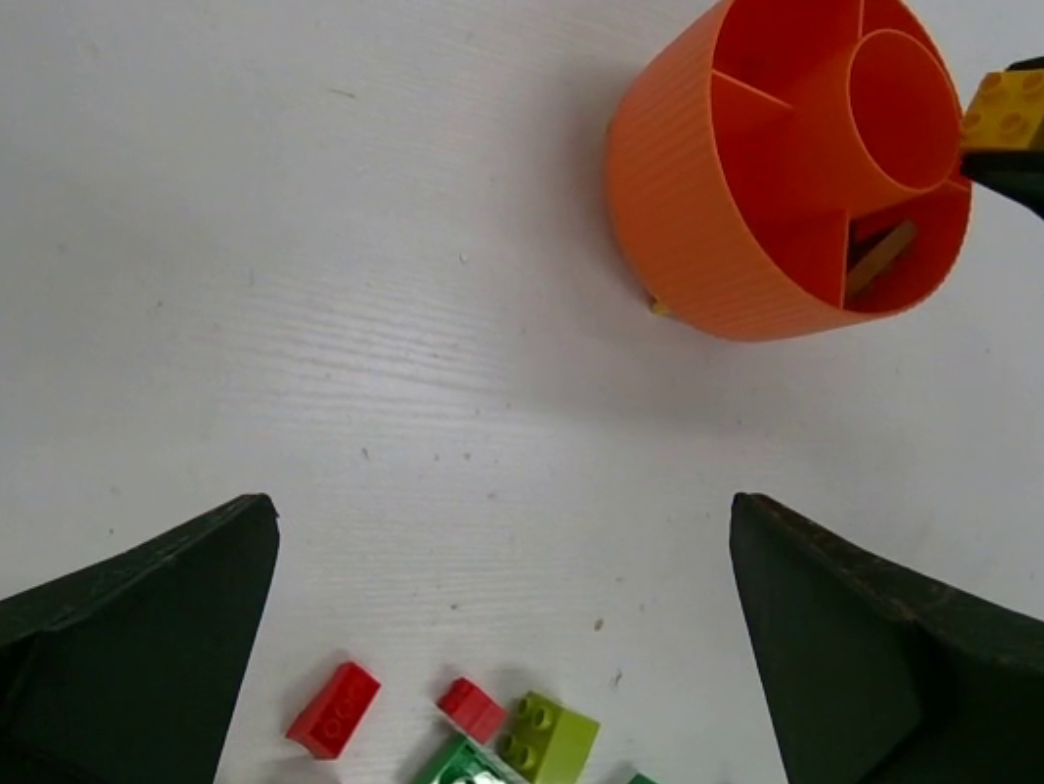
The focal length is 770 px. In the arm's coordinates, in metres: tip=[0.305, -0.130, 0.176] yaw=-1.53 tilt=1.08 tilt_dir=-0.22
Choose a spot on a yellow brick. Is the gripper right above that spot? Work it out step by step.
Yellow brick: at (1023, 108)
Spot straight below the gripper: (329, 519)
Gap right in the image ≈ 0.218 m
Gap up in the image ≈ 0.146 m
Image right, in the arm's axes = (cos(yaw), sin(yaw)) = (cos(-1.53), sin(-1.53)) = (0.041, -0.999)
Image up, in the arm's axes = (-sin(yaw), cos(yaw)) = (0.999, 0.041)
Move = gap right · image right + gap up · image up = 0.218 · (0.041, -0.999) + 0.146 · (0.999, 0.041) = (0.155, -0.212) m
Target = tip + move = (0.305, -0.130) + (0.155, -0.212) = (0.460, -0.342) m
Length of the move = √(0.155² + (-0.212)²) = 0.263 m
Lined up (within 0.02 m)? 0.263 ≥ 0.02, so no
